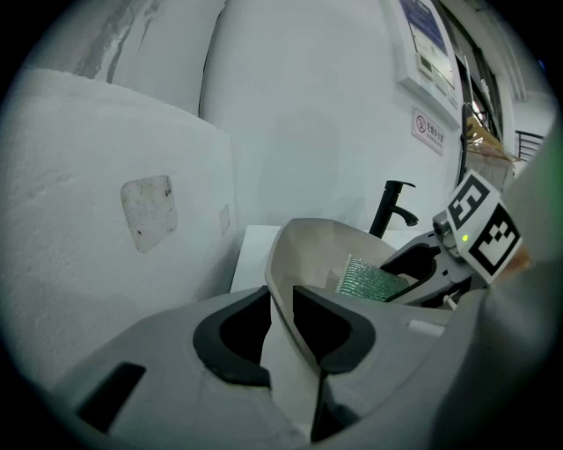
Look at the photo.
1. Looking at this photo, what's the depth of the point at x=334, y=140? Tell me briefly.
The distance between the lens and the point at x=334, y=140 is 305 mm.
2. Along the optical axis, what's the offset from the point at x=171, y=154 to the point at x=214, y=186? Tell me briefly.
With the point at x=171, y=154 set to zero depth, the point at x=214, y=186 sits at 113 mm.
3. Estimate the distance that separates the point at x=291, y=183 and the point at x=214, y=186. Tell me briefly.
The point at x=291, y=183 and the point at x=214, y=186 are 197 mm apart.
